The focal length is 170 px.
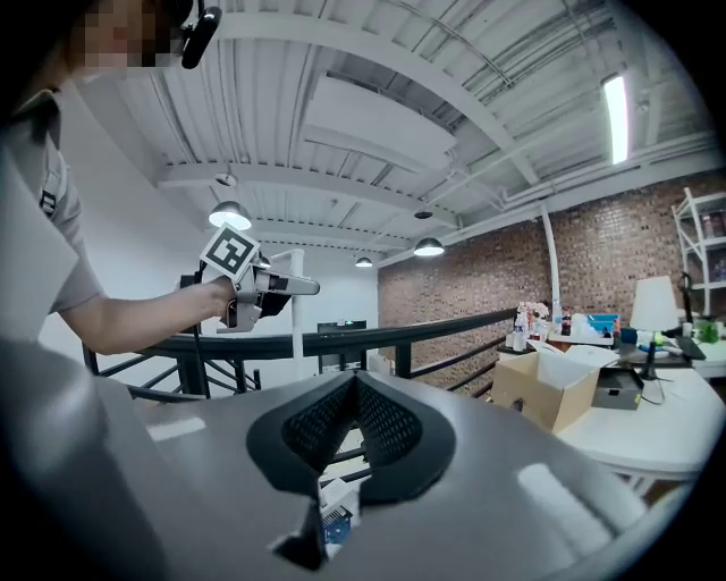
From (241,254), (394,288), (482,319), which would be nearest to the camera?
(241,254)

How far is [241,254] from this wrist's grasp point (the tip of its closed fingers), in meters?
0.22

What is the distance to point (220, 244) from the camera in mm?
206

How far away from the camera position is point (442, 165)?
1697mm

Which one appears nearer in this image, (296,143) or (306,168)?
(296,143)

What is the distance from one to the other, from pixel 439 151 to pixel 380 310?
225.07 inches

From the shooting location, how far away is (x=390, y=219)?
3950mm

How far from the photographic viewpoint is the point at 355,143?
1496 millimetres

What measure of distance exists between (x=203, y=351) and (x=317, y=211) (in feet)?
11.93

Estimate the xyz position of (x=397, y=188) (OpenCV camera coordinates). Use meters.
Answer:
(0.688, -1.719, 2.738)

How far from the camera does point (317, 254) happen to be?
589.4cm

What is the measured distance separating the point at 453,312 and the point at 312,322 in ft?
14.34

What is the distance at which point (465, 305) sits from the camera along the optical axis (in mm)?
3411

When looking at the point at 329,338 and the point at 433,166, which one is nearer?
the point at 329,338

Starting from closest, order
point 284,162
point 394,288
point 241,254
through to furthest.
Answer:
point 241,254, point 284,162, point 394,288

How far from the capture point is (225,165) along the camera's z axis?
1.74 m

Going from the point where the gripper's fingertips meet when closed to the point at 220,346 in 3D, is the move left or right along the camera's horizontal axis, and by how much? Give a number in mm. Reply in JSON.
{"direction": "left", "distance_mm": 434}

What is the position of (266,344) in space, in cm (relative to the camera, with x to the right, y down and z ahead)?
(-30.0, 18.8, 50.4)

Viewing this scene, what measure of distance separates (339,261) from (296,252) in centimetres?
600.8

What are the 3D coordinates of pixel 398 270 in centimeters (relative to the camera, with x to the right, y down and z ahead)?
(135.7, -54.3, 567.2)

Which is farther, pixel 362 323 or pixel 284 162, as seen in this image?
pixel 362 323

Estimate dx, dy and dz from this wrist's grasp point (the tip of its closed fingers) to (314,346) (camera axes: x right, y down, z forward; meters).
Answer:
(-0.145, 0.156, 0.463)

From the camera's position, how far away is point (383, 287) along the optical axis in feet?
21.26

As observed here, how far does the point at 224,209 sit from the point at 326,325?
4980mm

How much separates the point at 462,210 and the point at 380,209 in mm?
1829

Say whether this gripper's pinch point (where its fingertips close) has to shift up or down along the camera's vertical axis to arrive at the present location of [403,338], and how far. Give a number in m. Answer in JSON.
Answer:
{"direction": "down", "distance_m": 0.173}

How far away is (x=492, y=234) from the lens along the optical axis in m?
2.83
